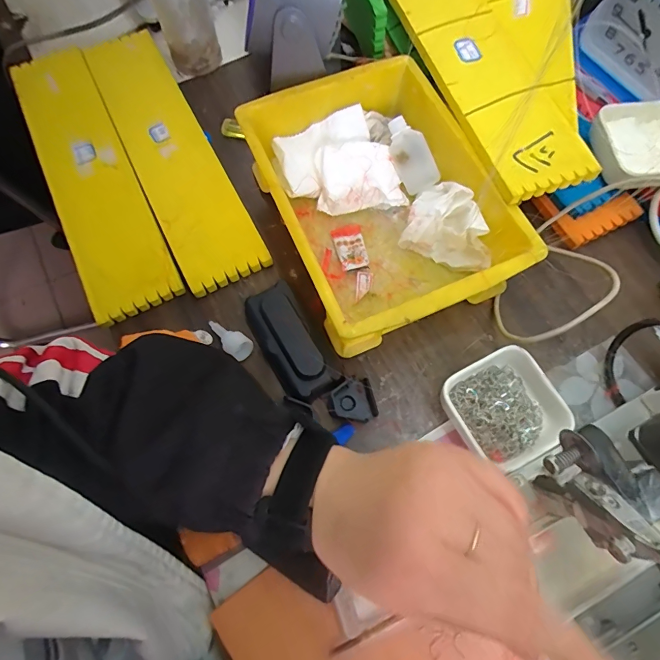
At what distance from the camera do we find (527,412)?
1.080 feet

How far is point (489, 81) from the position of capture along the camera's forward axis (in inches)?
14.35

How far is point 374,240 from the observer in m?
0.39

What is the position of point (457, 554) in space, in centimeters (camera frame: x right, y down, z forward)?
(5.2, 9.2, 16.5)

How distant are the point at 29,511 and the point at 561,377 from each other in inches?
15.26

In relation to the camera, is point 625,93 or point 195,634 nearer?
point 195,634

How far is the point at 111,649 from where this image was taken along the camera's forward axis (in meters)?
0.28

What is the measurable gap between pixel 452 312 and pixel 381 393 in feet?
0.34

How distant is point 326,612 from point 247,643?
0.06 metres

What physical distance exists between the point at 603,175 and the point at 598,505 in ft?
1.03

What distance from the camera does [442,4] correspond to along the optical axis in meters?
0.40

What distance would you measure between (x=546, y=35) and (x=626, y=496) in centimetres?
40.5

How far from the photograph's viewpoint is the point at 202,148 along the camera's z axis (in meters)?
0.43

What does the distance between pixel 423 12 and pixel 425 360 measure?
1.121 ft

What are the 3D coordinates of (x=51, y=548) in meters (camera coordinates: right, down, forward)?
(-0.146, 0.115, 0.211)

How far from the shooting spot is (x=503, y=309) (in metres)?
0.38

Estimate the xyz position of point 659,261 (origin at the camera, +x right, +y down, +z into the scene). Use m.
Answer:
(0.322, -0.067, 0.394)

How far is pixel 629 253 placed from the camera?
395 millimetres

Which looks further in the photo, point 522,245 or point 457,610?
point 522,245

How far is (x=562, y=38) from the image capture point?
37.6cm

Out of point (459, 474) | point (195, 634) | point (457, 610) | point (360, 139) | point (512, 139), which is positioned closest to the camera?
point (457, 610)

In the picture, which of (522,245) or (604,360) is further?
(604,360)

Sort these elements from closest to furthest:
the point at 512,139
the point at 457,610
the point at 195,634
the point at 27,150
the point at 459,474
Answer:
the point at 457,610
the point at 459,474
the point at 195,634
the point at 512,139
the point at 27,150
